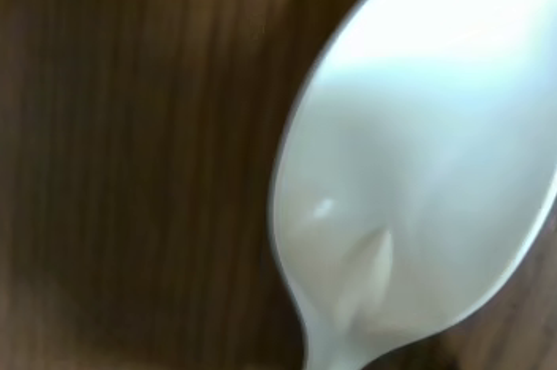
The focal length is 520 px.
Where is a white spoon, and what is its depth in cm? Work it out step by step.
Location: (428, 144)
Opposite edges: (270, 202), (512, 272)
Size in the image = sqrt((512 - 270)^2 + (272 - 202)^2) = 252 px
Actual size ≈ 4.0 cm
Depth = focal length * actual size / size in the image = 520 * 4.0 / 252 = 8.3 cm
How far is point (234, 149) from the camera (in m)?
0.09
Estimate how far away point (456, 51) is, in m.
0.07
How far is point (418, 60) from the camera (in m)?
0.07
